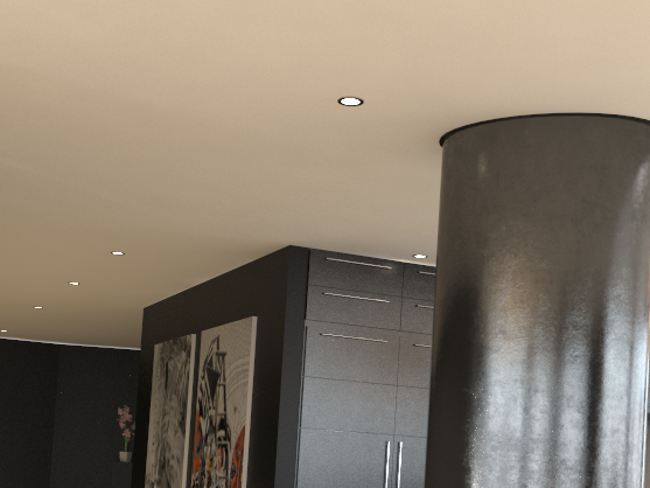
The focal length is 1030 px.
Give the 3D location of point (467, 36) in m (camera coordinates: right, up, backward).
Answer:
(0.47, 0.67, -3.58)

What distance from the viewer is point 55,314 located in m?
11.2

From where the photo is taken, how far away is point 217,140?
15.8 feet

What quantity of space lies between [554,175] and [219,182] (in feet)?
6.43

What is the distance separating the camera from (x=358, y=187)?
5.46 meters

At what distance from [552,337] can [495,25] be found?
125 cm

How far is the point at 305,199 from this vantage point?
5.75 meters

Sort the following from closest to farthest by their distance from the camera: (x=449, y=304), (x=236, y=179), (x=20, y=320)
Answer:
(x=449, y=304)
(x=236, y=179)
(x=20, y=320)

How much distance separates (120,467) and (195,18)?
11.2 m

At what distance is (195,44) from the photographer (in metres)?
3.75

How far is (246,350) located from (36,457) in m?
7.68

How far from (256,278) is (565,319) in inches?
144

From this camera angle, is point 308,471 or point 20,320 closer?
point 308,471

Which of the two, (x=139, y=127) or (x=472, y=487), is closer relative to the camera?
(x=472, y=487)

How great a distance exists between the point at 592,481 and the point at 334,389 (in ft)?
10.1

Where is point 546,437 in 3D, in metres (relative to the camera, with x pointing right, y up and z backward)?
(0.86, -0.75, -3.98)

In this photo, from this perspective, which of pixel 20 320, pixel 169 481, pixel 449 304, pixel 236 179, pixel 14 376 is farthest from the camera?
pixel 14 376

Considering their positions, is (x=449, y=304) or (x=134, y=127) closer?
(x=449, y=304)

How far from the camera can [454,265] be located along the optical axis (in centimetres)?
435

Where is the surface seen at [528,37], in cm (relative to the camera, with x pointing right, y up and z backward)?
(66, 66, -357)

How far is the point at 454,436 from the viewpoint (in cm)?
416

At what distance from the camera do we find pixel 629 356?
4.08 m

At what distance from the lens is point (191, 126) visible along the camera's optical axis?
4.63 metres
